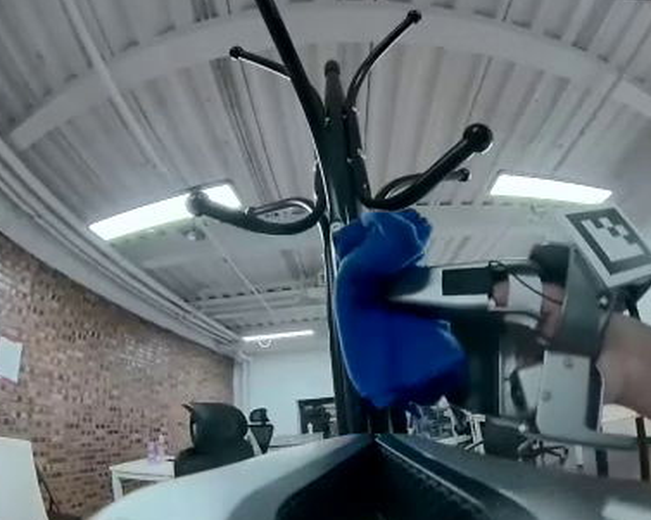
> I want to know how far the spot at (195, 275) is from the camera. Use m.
It's about 3.391 m away.
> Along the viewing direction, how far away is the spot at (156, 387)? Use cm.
Estimated at 296.1 cm.
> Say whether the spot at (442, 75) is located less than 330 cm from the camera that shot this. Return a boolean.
true
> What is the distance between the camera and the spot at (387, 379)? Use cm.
13.2 cm, roughly.
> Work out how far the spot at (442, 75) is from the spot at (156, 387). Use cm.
approx 437.6 cm
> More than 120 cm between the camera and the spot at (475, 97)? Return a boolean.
true
